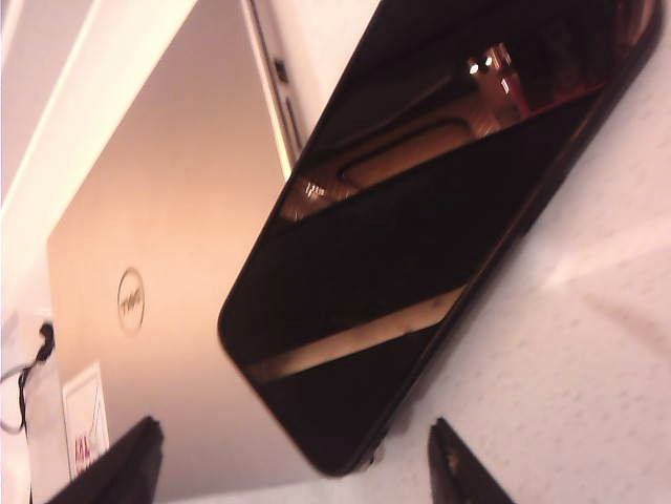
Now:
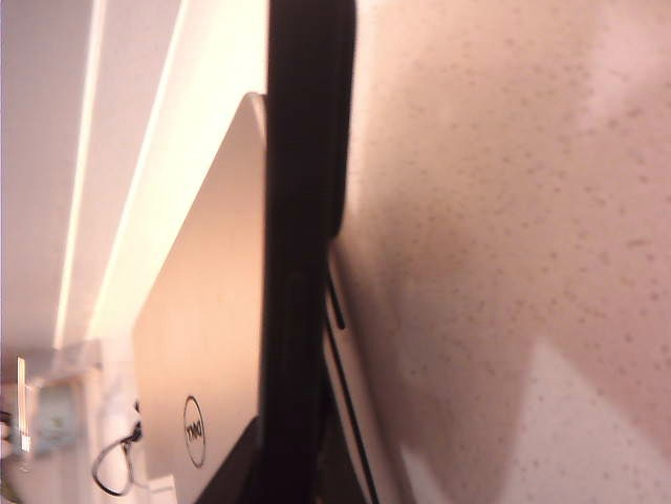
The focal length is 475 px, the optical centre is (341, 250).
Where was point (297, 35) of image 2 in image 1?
out of view
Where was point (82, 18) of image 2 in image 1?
out of view
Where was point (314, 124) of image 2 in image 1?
out of view
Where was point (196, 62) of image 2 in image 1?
out of view
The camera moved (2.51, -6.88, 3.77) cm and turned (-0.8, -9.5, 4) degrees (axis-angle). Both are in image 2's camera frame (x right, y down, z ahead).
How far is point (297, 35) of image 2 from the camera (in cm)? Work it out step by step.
In image 1: out of view, so can't triangulate
Depth ~ 6.3 cm
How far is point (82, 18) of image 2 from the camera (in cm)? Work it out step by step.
In image 1: out of view, so can't triangulate
Depth ~ 33.2 cm
